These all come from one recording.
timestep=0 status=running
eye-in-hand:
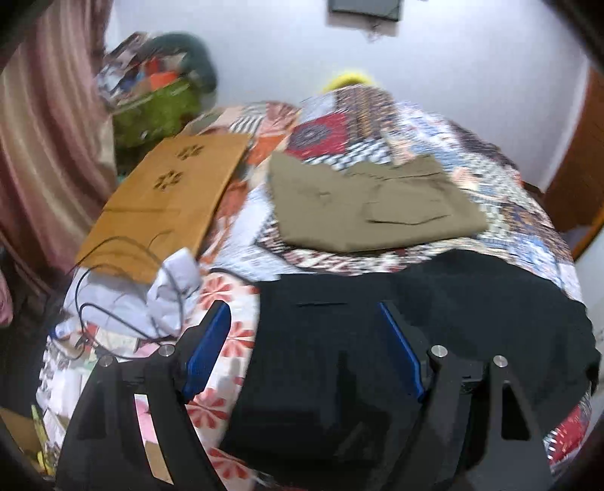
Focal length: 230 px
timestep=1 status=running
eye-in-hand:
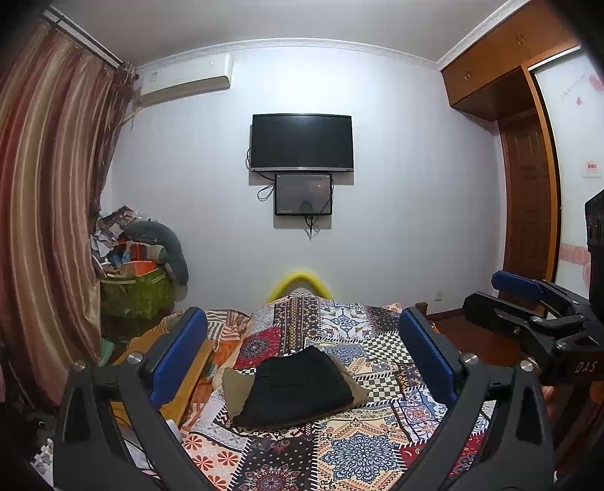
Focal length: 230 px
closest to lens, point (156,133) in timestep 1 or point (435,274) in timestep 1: point (156,133) in timestep 1
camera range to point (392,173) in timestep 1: 164.2 centimeters
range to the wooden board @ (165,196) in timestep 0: 44.4 centimeters
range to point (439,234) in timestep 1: 172.6 centimeters
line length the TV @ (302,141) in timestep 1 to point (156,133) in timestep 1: 123.1 centimeters
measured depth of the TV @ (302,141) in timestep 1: 151.5 centimeters
